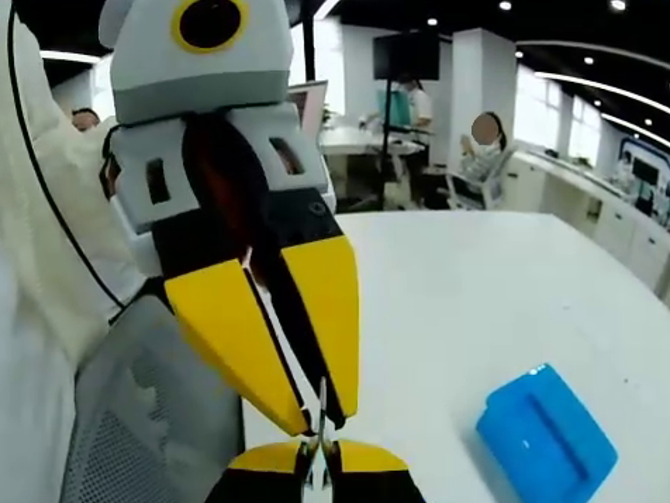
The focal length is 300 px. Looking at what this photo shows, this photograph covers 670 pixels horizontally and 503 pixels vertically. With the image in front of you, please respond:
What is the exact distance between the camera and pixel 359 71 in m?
3.929

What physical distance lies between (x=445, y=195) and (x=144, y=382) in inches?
90.17

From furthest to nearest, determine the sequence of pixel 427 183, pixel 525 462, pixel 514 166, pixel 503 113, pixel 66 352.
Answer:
pixel 503 113 > pixel 514 166 > pixel 427 183 > pixel 525 462 > pixel 66 352

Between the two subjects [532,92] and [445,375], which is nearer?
[445,375]

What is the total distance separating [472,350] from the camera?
0.366m

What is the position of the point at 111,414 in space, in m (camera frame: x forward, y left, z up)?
(0.156, 0.173, -0.120)

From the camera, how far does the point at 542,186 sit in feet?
8.122

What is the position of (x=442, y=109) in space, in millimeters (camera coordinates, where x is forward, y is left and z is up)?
(4062, -1674, 2257)

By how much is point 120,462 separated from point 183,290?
200 millimetres

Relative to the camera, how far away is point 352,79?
397.7cm

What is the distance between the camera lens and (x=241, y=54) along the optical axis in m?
0.092

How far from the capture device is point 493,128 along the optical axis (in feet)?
5.602

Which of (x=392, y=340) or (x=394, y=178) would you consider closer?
(x=392, y=340)

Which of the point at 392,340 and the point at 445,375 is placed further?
the point at 392,340

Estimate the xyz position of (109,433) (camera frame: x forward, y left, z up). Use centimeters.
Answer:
(14.4, 17.1, -13.0)

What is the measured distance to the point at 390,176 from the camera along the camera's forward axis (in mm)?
2298

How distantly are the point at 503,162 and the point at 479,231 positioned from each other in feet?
4.888

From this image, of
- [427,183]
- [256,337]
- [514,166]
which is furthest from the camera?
[514,166]

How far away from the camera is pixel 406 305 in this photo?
1.481ft

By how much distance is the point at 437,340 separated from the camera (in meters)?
0.383

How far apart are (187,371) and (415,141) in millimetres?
2471

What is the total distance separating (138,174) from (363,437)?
0.293 meters

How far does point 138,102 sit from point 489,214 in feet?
3.116
